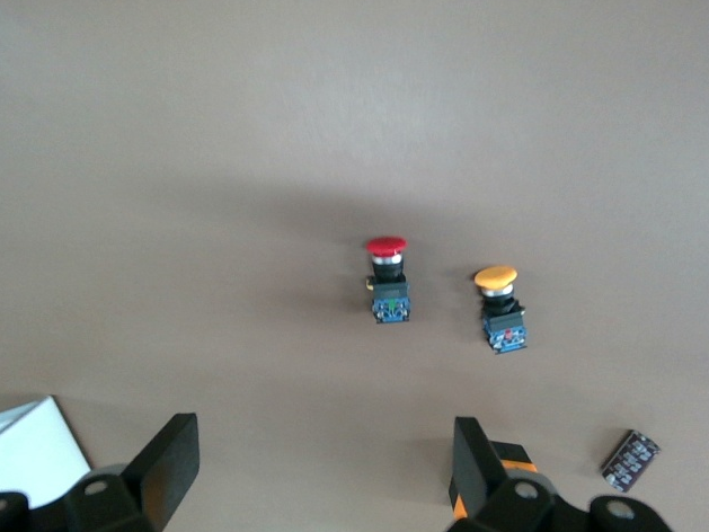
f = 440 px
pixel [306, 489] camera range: 49.5cm
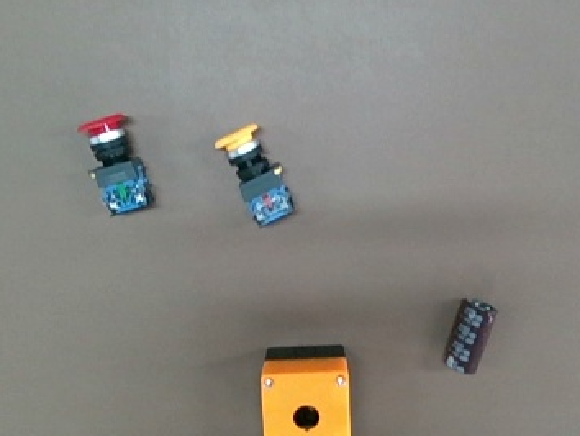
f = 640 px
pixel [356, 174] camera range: 54.1cm
